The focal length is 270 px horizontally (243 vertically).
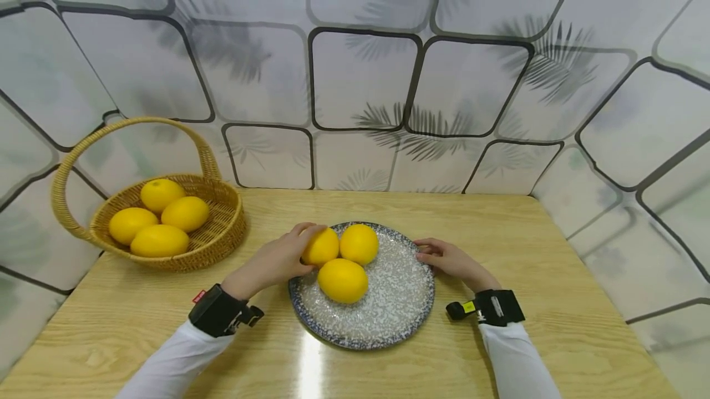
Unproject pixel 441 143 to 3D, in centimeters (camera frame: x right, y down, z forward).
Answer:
(19.5, -13.7, 59.7)

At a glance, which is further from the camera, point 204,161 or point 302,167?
point 302,167

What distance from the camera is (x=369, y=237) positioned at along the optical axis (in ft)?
1.69

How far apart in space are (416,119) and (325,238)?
32.8 cm

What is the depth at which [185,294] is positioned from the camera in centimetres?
47.9

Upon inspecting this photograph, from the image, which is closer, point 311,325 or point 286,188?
point 311,325

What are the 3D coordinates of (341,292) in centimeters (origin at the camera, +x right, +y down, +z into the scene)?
(-2.1, 17.4, 44.5)

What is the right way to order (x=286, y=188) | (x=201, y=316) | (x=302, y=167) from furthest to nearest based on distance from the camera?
(x=286, y=188) → (x=302, y=167) → (x=201, y=316)

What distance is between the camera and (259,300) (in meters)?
0.48

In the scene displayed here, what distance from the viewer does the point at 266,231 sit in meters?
0.59

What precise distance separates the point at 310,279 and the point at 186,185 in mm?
382

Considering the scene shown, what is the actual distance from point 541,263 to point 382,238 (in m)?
0.34

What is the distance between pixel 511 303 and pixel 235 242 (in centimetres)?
50.7

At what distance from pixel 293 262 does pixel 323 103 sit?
339 mm

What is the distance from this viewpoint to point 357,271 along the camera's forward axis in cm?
45.6

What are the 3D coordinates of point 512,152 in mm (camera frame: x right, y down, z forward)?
(362, -117, 607)

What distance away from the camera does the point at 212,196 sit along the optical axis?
614 mm

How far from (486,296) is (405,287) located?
0.14 meters

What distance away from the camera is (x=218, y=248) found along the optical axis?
1.632 feet

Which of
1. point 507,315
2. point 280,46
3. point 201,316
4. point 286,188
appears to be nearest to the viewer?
point 201,316

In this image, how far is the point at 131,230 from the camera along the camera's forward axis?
18.29 inches

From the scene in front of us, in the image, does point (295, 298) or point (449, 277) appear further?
point (449, 277)

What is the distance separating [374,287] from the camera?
19.70 inches
